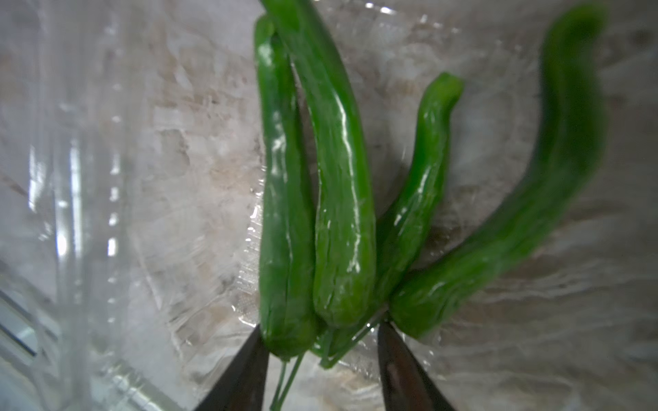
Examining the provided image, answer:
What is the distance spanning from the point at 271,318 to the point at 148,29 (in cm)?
12.4

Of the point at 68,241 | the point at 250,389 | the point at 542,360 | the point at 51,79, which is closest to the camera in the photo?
the point at 250,389

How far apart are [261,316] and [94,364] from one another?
0.558 feet

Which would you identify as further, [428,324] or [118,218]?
[118,218]

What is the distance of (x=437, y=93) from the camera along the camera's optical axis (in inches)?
3.03

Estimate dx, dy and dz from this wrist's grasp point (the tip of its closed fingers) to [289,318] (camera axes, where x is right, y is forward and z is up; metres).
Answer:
(-0.012, -0.020, 0.016)

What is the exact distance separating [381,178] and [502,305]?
0.068 m

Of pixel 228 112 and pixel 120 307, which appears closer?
pixel 228 112

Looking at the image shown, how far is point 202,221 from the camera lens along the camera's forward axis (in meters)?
0.115

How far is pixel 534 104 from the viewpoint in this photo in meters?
0.077

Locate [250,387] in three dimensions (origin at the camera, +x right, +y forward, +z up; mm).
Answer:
(-23, 71, -53)

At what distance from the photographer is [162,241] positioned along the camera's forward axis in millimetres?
123

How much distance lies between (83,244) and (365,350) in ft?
0.554

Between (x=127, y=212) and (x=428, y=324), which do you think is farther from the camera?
(x=127, y=212)

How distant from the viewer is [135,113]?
110 millimetres

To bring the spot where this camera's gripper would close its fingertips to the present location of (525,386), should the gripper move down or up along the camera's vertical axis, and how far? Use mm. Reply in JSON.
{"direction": "down", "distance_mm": 22}

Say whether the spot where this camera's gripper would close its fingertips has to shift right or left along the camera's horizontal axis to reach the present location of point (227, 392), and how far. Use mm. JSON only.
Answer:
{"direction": "left", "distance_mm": 27}

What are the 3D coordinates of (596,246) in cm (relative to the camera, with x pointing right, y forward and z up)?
(9.7, 8.2, -1.4)

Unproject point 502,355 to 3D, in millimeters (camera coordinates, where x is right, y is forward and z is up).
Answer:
(75, 97, -59)

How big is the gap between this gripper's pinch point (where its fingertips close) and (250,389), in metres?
0.034

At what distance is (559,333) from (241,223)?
5.47 inches

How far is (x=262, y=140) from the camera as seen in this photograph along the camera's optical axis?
99mm

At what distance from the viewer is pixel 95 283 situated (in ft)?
0.461

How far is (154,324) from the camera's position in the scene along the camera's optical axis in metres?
0.137

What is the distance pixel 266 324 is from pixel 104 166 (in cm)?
11.9

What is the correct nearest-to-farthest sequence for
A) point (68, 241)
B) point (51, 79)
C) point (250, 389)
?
1. point (250, 389)
2. point (51, 79)
3. point (68, 241)

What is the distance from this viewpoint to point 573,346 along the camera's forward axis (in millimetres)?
91
